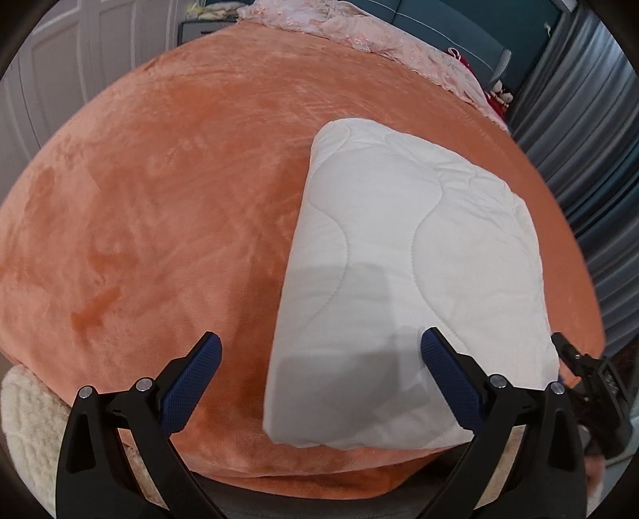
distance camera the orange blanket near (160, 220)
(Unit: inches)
7.5 in
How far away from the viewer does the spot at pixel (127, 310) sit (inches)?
5.7 in
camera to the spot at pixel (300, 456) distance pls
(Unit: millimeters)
138 mm
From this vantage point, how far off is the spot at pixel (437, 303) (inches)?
4.8 in
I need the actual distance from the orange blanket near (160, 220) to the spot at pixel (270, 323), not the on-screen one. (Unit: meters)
0.139 m
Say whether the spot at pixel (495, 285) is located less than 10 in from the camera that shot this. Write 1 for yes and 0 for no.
1
